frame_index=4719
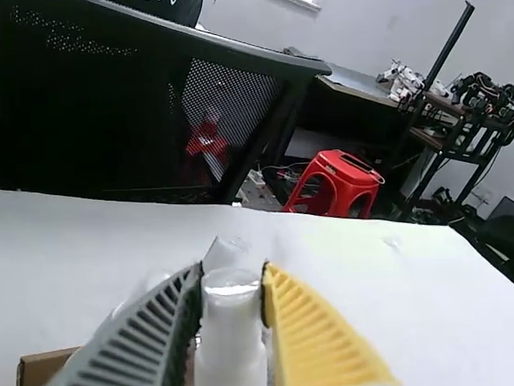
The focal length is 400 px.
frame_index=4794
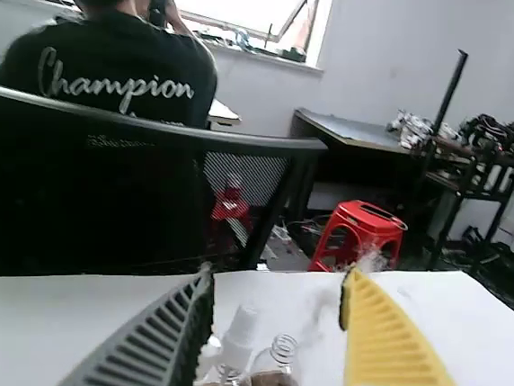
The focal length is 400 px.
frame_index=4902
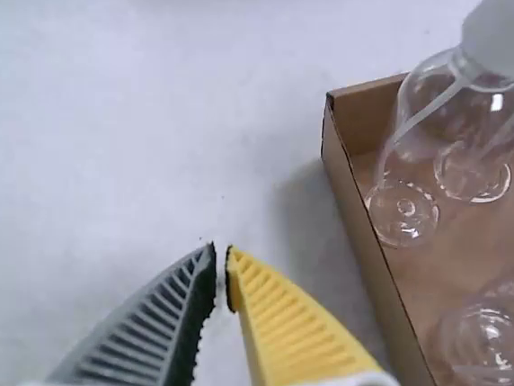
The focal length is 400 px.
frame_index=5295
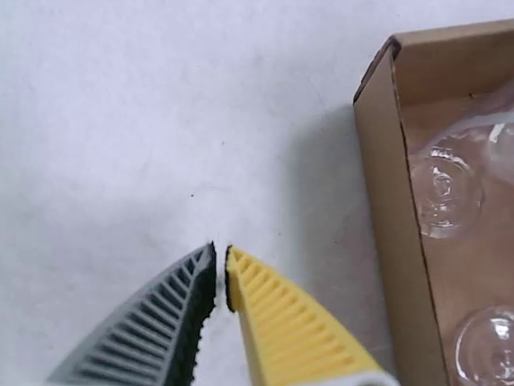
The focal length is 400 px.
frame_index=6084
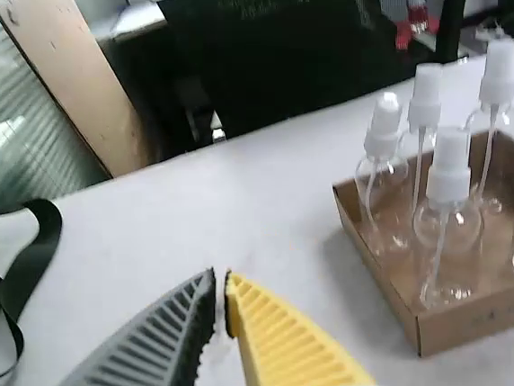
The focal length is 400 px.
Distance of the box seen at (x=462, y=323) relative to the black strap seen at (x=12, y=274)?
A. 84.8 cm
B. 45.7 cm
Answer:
B
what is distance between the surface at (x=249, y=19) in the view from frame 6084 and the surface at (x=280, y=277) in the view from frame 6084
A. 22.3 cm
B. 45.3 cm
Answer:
B
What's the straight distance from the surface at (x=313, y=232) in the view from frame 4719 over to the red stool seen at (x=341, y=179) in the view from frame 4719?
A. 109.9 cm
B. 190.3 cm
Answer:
A
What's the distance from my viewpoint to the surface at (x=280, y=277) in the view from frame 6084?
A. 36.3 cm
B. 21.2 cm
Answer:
A
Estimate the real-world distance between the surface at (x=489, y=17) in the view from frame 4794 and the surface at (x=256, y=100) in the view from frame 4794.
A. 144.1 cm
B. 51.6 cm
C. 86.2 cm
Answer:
A
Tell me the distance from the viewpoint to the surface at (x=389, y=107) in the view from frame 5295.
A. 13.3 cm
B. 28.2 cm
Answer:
A
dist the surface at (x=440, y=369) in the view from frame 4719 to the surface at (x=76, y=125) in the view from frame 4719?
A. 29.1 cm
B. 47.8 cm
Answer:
B
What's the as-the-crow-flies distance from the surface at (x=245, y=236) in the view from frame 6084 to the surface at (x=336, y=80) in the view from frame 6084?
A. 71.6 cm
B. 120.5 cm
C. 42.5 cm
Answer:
C
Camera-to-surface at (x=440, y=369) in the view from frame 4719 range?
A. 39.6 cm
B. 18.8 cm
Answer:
A
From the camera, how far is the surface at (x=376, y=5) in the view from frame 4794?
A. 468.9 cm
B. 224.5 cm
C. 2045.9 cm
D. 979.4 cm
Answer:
B
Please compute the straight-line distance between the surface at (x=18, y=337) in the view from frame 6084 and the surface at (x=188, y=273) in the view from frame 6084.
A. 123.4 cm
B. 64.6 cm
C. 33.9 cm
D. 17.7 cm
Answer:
D
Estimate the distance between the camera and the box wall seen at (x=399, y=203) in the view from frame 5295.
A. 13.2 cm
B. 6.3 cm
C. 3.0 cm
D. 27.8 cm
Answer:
A
